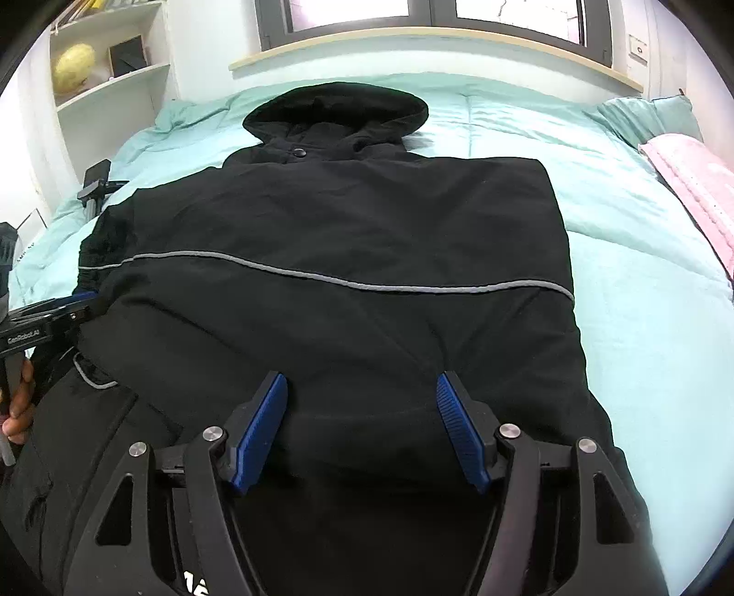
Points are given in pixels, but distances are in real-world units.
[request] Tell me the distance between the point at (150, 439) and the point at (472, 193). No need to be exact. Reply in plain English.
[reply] Somewhere around 232 mm.
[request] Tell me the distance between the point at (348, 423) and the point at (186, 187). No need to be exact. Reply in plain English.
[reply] Somewhere around 235 mm.
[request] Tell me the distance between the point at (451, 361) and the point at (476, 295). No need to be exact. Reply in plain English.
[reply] Somewhere around 35 mm.
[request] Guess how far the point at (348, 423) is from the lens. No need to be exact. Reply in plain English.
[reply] The point at (348, 423) sits about 104 mm away.
